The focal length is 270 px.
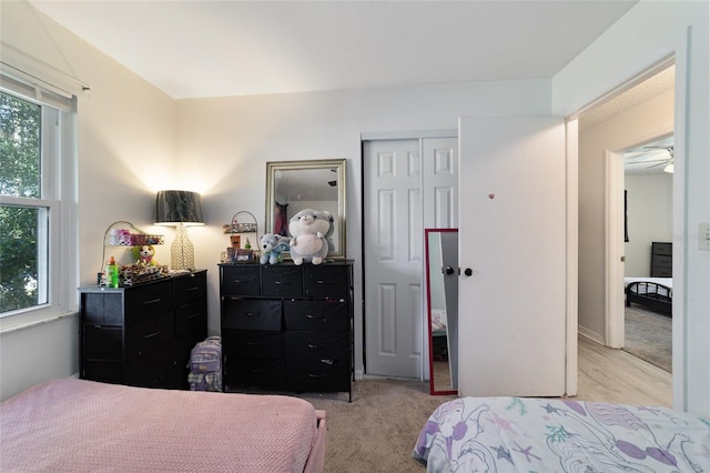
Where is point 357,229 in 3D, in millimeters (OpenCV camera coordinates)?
(23, -61, 2309)

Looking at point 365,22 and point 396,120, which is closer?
point 365,22

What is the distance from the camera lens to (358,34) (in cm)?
167

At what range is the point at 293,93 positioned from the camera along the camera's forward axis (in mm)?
2367

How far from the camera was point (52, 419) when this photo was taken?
1.04 metres

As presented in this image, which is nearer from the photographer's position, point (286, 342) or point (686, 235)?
point (686, 235)

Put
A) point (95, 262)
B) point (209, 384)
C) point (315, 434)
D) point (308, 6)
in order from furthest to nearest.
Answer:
point (209, 384)
point (95, 262)
point (308, 6)
point (315, 434)

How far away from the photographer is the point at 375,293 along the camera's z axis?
2354 millimetres

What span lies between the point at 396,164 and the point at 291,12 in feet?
4.12

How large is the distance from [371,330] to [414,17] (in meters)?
2.20

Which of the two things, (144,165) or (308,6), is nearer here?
(308,6)

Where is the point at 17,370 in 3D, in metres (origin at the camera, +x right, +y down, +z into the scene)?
(-1.71, 0.68, 1.39)

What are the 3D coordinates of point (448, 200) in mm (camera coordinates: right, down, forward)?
(783, -301, 2293)

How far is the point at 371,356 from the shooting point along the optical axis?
7.72ft

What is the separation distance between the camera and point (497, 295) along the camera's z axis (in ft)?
6.62

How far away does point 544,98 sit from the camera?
2.20 metres

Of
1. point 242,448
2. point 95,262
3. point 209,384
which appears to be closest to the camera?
point 242,448

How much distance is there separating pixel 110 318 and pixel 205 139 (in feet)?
5.16

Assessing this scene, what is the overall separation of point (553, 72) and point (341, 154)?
1.75m

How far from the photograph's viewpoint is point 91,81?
5.79 ft

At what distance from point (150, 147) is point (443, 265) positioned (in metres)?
2.55

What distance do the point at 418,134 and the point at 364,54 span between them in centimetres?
74

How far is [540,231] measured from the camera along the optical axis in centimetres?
200
